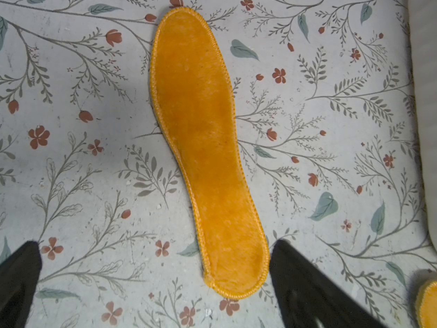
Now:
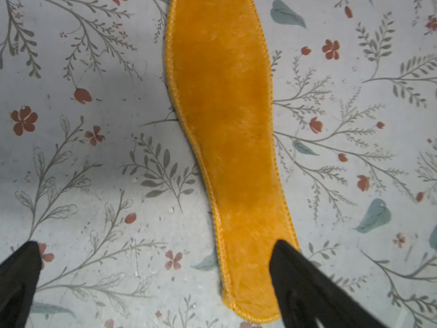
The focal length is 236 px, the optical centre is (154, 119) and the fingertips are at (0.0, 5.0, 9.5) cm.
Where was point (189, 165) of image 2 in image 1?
[172, 169]
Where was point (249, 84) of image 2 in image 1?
[216, 103]
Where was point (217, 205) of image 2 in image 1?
[195, 199]
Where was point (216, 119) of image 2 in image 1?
[191, 131]
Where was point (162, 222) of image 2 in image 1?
[152, 216]
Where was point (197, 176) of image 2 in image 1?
[179, 178]
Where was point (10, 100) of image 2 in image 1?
[27, 121]
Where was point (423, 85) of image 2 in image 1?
[353, 100]
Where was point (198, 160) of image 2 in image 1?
[179, 164]
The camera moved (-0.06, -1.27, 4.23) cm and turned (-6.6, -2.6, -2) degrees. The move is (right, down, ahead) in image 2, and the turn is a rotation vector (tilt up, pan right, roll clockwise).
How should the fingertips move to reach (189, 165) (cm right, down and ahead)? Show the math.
In image 1: (172, 169)
Lens distortion: small
Without the rotation = (172, 169) rotated by (6.6, 2.6, 2) degrees = (181, 142)
Parallax in y = 142 − 165 = -23 px
Pixels from centre = 142 − 119 = 23 px
Depth = (focal length × move down − pixels from centre × move ahead) ÷ parallax = (236 × (-1.27) − 23 × 4.23) ÷ (-23) = (-299.72 − 97.29) ÷ (-23) = -397.01 ÷ (-23) = 17.3 cm
Right of the camera ≈ 2.6 cm
Down from the camera ≈ 3.2 cm
Offset = (right, down, depth) − fingertips = (2.6, 3.2, 17.3) − (0.0, 5.0, 9.5) = (2.6, -1.8, 7.8) cm
Would the fingertips close on that exact spot? no
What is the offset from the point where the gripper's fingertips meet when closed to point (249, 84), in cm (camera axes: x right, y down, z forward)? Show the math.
In image 1: (216, 103)
Lens distortion: small
Without the rotation = (216, 103) rotated by (6.6, 2.6, 2) degrees = (230, 77)
Parallax in x = 230 − 249 = -19 px
Pixels from centre = 230 − 154 = 76 px
Depth = (focal length × move right − pixels from centre × move ahead) ÷ parallax = (236 × (-0.06) − 76 × 4.23) ÷ (-19) = (-14.16 − 321.48) ÷ (-19) = -335.64 ÷ (-19) = 17.7 cm
Right of the camera = (x − centre x) × depth ÷ focal length = (249 − 154) × 17.7 ÷ 236 = 7.1 cm
Down from the camera = (y − centre y) × depth ÷ focal length = (84 − 119) × 17.7 ÷ 236 = -2.6 cm
Offset = (right, down, depth) − fingertips = (7.1, -2.6, 17.7) − (0.0, 5.0, 9.5) = (7.1, -7.6, 8.2) cm
Would the fingertips close on that exact spot? no
